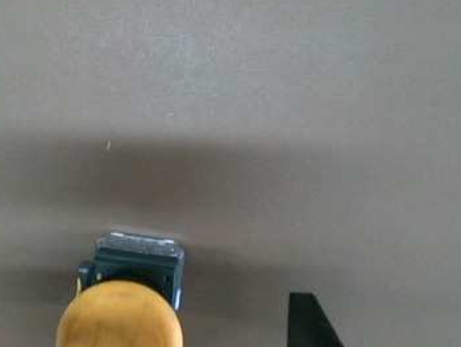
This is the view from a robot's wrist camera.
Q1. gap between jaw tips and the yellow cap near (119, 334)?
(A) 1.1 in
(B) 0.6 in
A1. B

